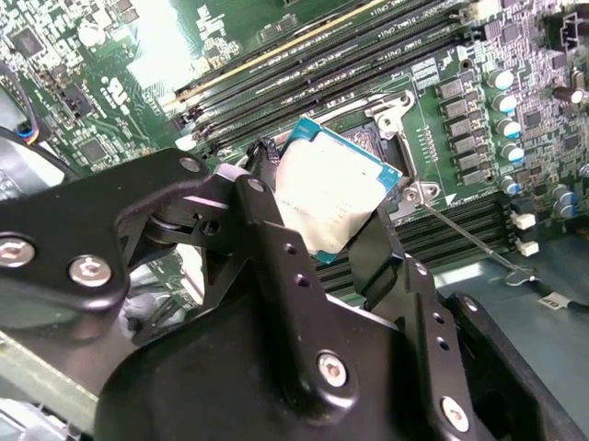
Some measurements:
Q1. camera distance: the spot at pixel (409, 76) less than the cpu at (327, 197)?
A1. no

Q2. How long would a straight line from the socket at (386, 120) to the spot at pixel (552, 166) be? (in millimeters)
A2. approx. 100 mm

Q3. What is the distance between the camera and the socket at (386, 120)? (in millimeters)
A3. approx. 189 mm

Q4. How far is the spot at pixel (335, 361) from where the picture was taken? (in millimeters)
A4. approx. 66 mm

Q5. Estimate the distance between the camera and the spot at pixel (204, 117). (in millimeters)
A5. approx. 192 mm

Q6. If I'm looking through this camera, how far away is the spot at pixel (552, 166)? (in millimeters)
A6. approx. 202 mm

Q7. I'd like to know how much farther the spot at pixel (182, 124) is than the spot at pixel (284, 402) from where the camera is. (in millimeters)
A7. approx. 123 mm

